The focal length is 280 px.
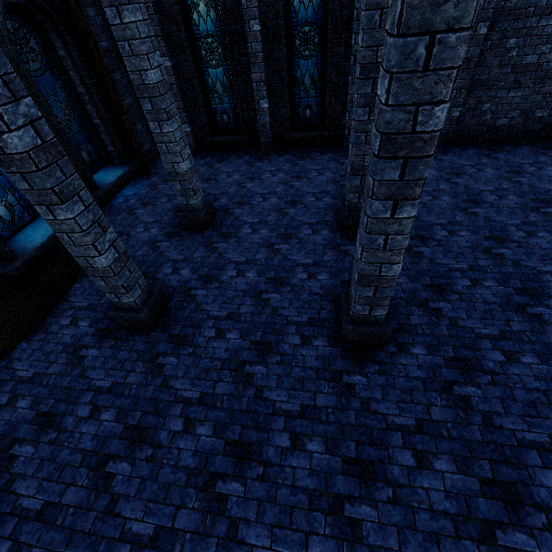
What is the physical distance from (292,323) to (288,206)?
3841 millimetres

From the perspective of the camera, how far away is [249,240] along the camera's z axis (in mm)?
6652

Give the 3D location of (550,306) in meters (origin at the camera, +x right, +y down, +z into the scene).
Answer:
(4.56, 0.51, 4.58)

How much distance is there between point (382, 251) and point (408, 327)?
2.09 m

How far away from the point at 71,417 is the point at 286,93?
10.0 metres

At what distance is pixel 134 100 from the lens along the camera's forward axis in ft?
31.9

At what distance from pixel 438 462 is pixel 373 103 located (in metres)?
5.35

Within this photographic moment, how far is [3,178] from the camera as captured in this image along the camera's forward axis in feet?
20.4

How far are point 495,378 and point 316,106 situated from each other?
9.30 meters

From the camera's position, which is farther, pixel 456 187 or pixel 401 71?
pixel 456 187

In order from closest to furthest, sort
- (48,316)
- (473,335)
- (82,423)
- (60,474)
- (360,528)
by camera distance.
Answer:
1. (360,528)
2. (60,474)
3. (82,423)
4. (473,335)
5. (48,316)

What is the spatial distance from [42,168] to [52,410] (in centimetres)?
351

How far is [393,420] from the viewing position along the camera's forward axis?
143 inches

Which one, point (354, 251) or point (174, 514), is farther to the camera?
point (354, 251)

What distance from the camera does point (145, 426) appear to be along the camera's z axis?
12.7 ft

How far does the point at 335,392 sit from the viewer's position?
395 centimetres

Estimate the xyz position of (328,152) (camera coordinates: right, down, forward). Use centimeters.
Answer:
(185, -439, 979)

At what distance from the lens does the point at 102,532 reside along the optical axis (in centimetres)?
312

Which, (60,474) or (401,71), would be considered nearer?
(401,71)

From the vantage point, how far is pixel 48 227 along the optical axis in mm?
6766

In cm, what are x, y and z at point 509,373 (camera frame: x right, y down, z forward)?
(330, 137, 390)

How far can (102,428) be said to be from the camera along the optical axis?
3922 mm

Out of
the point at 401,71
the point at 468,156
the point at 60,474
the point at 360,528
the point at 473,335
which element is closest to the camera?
the point at 401,71
